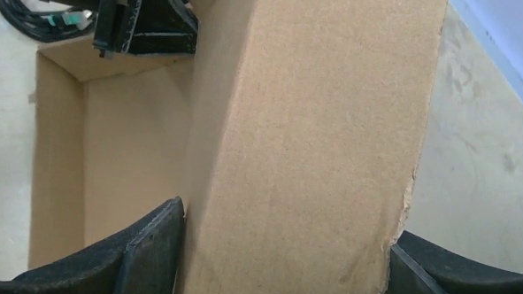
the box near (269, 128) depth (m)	0.105
